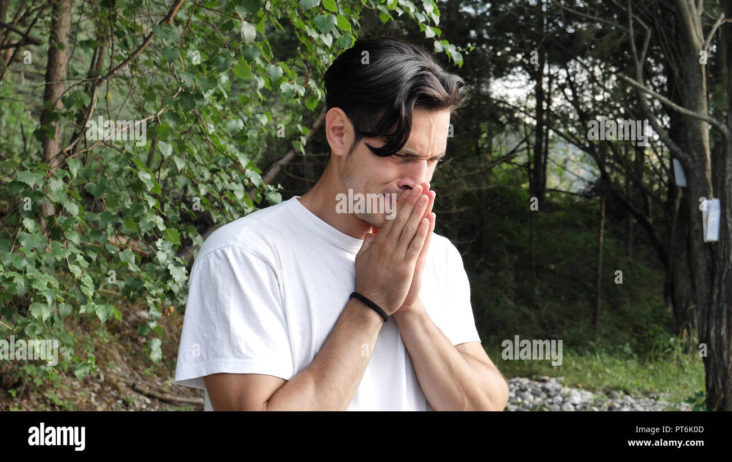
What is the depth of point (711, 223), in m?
5.164
